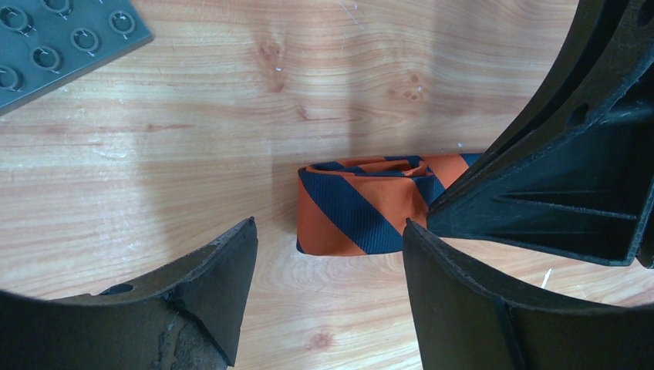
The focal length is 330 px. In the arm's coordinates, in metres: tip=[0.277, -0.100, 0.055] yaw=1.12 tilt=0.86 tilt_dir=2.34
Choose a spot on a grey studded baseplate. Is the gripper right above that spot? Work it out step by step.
Grey studded baseplate: at (64, 36)
Going straight down, the gripper lands at: (318, 220)
Gap right in the image: about -0.103 m
Gap up in the image: about 0.078 m
Image right, in the arm's axes = (cos(yaw), sin(yaw)) = (cos(1.12), sin(1.12)) = (0.436, 0.900)
Image up, in the arm's axes = (-sin(yaw), cos(yaw)) = (-0.900, 0.436)
Move = gap right * image right + gap up * image up = -0.103 * (0.436, 0.900) + 0.078 * (-0.900, 0.436) = (-0.115, -0.059) m
Target = tip + move = (0.277, -0.100) + (-0.115, -0.059) = (0.162, -0.159) m
Distance to move = sqrt((-0.115)^2 + (-0.059)^2) = 0.129 m
Lined up (within 0.02 m)? 0.129 >= 0.02, so no
